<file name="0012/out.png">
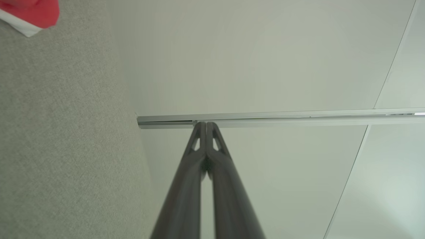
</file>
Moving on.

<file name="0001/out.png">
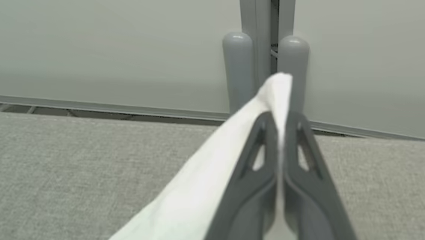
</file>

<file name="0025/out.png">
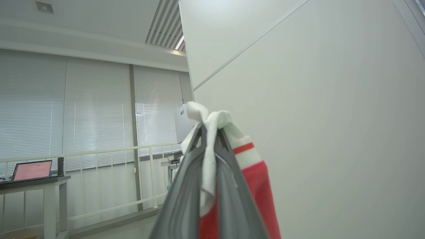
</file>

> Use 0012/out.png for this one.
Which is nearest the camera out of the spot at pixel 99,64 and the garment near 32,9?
The garment near 32,9 is closer.
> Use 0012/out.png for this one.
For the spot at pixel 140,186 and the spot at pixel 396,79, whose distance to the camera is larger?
Probably the spot at pixel 396,79.
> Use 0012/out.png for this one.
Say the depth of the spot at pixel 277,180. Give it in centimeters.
The spot at pixel 277,180 sits about 93.1 cm away.
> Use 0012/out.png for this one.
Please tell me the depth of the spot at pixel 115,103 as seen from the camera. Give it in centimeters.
Estimated at 29.9 cm.
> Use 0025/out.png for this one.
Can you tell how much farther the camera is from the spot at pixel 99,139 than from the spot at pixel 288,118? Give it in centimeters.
That's about 181.5 cm.
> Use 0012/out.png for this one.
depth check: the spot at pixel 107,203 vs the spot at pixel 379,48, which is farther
The spot at pixel 379,48 sits farther back.
